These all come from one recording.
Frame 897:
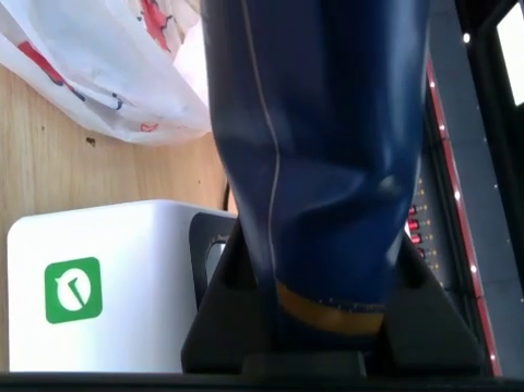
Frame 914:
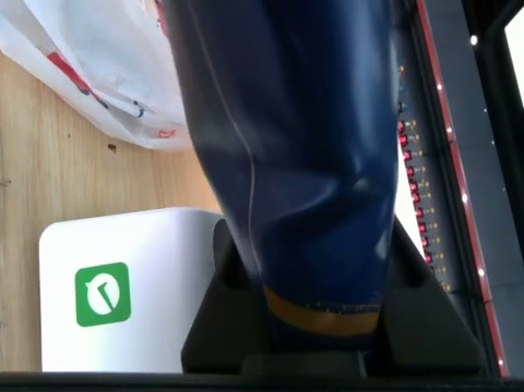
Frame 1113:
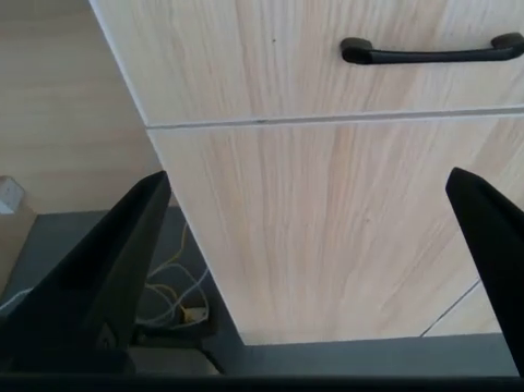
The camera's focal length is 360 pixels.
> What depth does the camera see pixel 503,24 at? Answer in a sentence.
The camera is 26.2 centimetres from pixel 503,24.
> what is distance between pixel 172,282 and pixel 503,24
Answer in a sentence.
The distance is about 100.1 centimetres.
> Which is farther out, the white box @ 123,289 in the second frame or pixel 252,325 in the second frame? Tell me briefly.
Looks like the white box @ 123,289 in the second frame.
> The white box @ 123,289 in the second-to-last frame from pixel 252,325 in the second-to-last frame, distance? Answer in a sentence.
The distance is about 5.8 centimetres.
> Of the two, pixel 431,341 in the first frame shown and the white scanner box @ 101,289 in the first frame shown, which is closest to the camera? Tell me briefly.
Pixel 431,341 in the first frame shown, I think.
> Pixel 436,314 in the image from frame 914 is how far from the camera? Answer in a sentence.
The depth is 7.0 centimetres.
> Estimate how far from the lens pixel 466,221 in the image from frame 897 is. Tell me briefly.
Somewhere near 229.4 centimetres.
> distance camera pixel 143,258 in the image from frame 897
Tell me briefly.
11.0 centimetres, roughly.
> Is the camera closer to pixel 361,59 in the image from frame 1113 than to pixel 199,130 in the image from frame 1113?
Yes
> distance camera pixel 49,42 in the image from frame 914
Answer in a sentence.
That's 12.5 centimetres.
